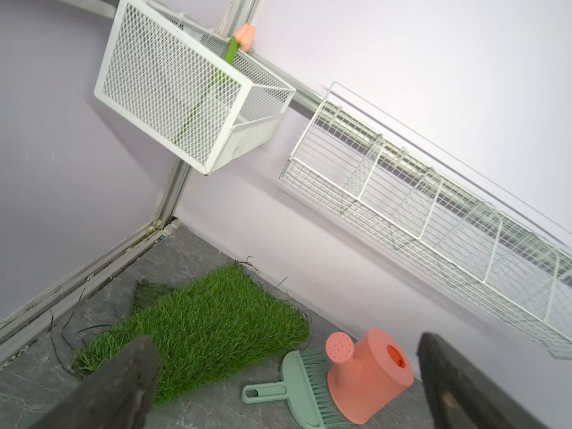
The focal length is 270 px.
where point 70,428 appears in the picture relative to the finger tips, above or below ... Below.
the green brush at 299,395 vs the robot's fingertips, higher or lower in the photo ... Lower.
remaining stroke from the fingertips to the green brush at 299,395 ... 0.201 m.
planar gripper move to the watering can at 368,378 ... 0.142 m to the right; 0.357 m down.
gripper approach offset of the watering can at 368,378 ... 0.208 m.
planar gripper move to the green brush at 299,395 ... 0.030 m to the right; 0.388 m down.
